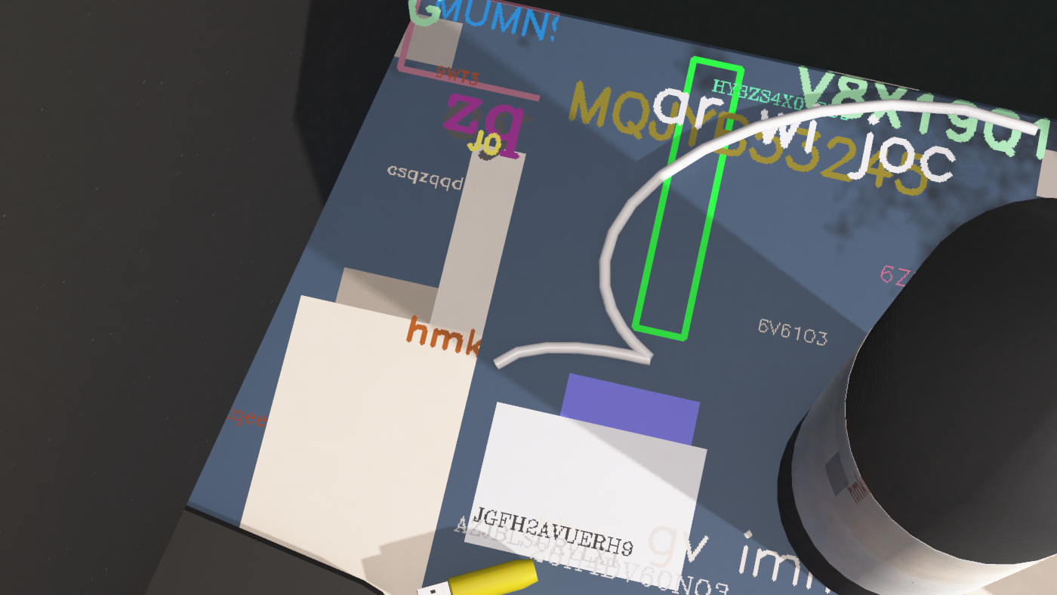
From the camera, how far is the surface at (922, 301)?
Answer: 49.2 cm
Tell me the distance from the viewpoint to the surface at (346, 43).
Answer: 59.9 cm
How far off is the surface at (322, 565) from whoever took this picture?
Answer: 70.4 cm
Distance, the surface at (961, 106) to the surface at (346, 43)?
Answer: 27.5 cm
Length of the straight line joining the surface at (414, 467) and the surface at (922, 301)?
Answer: 27.9 cm
